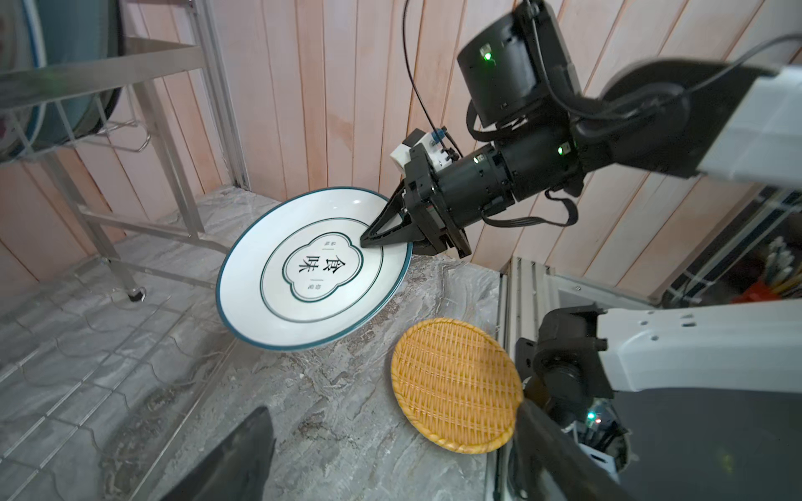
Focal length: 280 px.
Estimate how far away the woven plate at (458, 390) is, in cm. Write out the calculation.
Actual size ≈ 17.1 cm
Edge pixels: (439, 444), (471, 325)
Apparent size = √((471 - 439)² + (444 - 325)²) = 123 px
Distance = focal length · actual size / apparent size = 280 · 17.1 / 123 = 38.9 cm
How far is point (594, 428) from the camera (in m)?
0.367
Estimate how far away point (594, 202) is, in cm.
52.2
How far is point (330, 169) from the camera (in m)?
0.682
